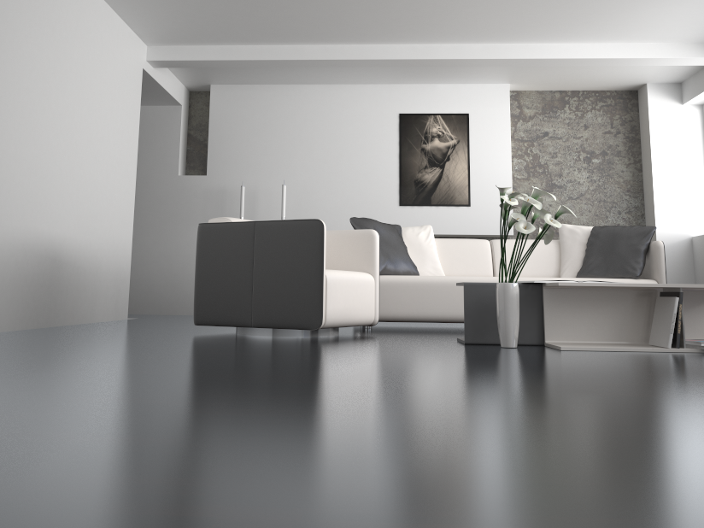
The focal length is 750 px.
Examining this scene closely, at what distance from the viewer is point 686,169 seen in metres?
7.86

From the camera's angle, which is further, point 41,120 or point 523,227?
point 41,120

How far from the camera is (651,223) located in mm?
7966

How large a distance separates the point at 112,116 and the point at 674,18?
466 cm

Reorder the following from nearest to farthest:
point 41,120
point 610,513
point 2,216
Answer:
point 610,513
point 2,216
point 41,120

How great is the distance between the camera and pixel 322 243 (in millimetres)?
4202

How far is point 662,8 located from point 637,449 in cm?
540

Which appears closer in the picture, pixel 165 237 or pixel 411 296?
pixel 411 296

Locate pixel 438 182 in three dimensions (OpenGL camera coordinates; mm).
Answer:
(918, 863, -7948)

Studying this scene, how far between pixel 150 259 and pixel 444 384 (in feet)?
20.7

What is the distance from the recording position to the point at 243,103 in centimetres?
806

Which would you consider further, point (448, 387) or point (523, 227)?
point (523, 227)

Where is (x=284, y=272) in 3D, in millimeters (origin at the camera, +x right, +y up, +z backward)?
(-380, -48, -4295)

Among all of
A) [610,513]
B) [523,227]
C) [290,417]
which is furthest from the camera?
[523,227]

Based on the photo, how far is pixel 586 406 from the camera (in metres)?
1.81

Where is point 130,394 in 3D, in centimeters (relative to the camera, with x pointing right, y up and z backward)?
(-54, -31, -187)

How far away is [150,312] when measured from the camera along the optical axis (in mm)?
8006

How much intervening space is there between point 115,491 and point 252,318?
11.2 ft

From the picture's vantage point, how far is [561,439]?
4.56ft

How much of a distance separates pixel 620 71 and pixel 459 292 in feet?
11.6

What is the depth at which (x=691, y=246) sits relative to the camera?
7.83 metres

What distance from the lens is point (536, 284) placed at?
156 inches

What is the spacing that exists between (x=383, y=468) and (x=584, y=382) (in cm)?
134
